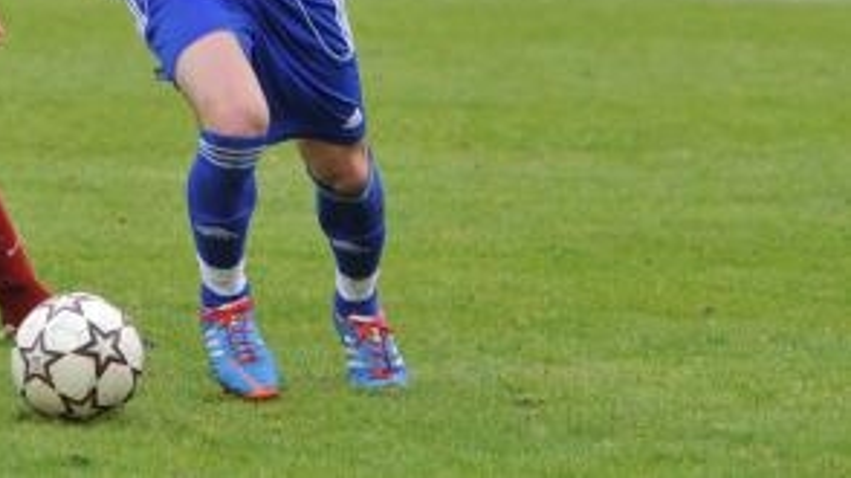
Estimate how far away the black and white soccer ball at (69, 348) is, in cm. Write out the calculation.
Edges: (9, 357), (146, 356)
Real size ≈ 26.8 cm
Size in pixels = √((146 - 9)² + (357 - 356)²) = 137 px
Focal length ≈ 6360 px
Depth = focal length · real size / size in pixels = 6360 · 26.8 / 137 = 1244.1 cm
